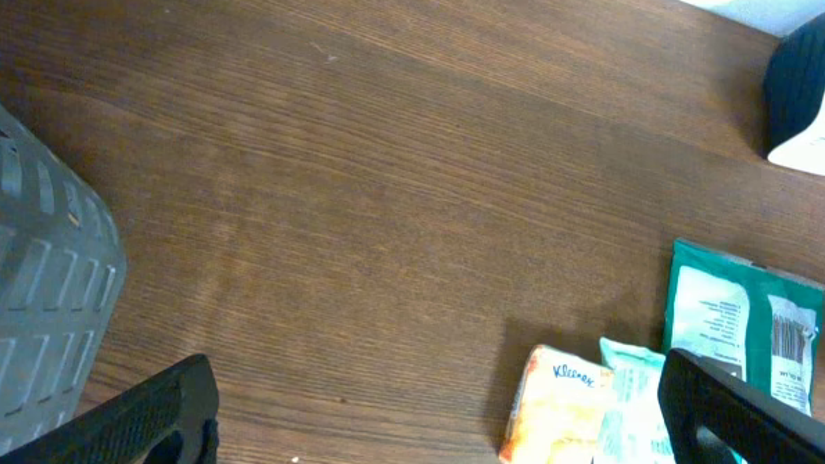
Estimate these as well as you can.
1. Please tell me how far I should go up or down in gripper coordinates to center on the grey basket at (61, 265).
28 millimetres down
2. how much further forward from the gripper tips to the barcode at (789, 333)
200 millimetres
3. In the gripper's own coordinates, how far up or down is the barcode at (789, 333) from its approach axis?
159 millimetres down
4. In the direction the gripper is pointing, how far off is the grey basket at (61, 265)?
89 millimetres
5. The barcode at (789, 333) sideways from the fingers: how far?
270 millimetres to the right
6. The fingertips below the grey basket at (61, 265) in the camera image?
yes
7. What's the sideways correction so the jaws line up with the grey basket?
159 millimetres to the left
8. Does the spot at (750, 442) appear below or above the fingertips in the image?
below
